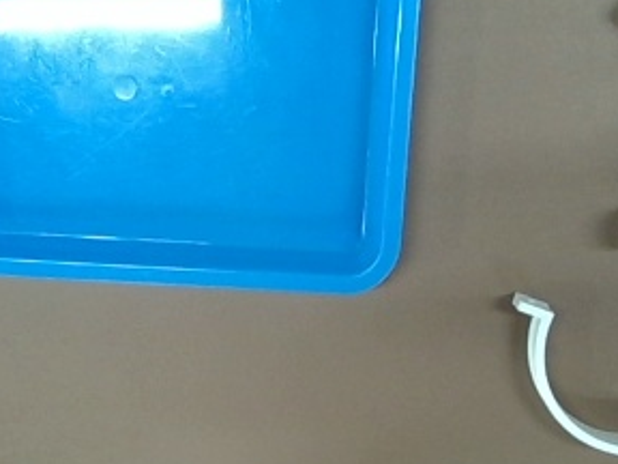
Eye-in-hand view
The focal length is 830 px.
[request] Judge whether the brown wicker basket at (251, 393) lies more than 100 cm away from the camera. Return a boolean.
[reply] Not in frame.
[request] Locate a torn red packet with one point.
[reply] Not in the image.
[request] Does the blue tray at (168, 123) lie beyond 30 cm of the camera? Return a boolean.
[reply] True
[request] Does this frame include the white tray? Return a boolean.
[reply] False
